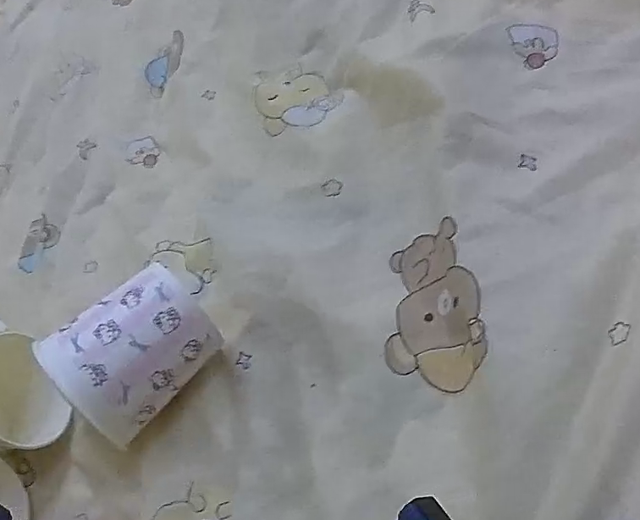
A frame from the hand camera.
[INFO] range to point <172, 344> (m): 0.215
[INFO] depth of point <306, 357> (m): 0.225
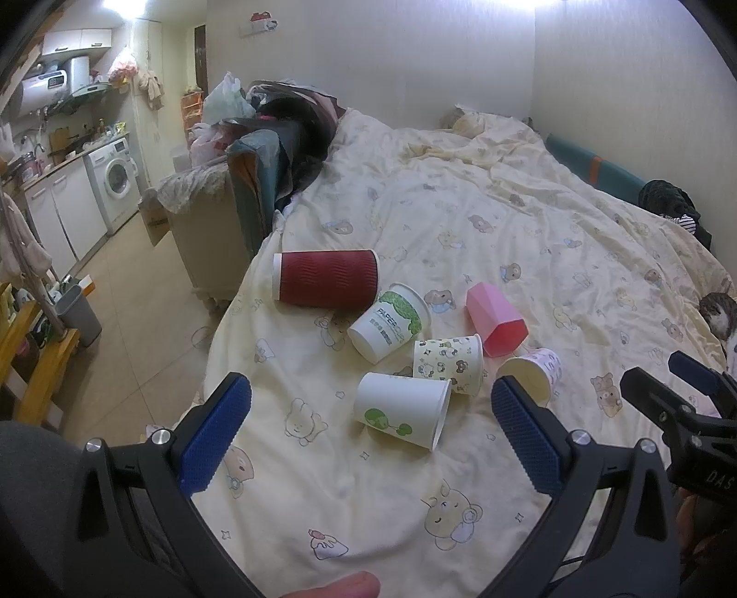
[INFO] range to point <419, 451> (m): 0.233
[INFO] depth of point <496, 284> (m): 0.447
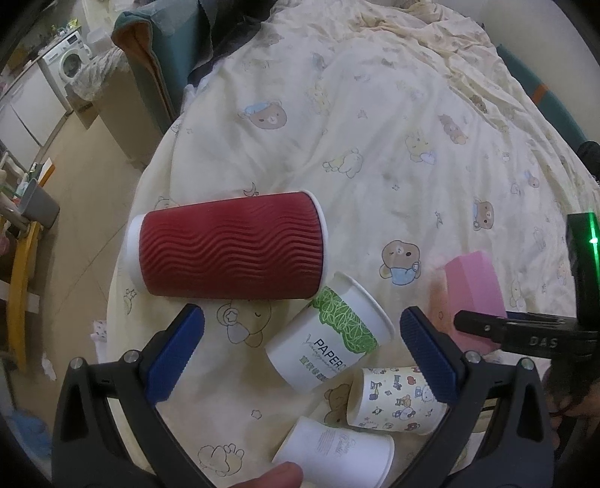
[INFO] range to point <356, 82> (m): 0.321
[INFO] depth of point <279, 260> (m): 0.138
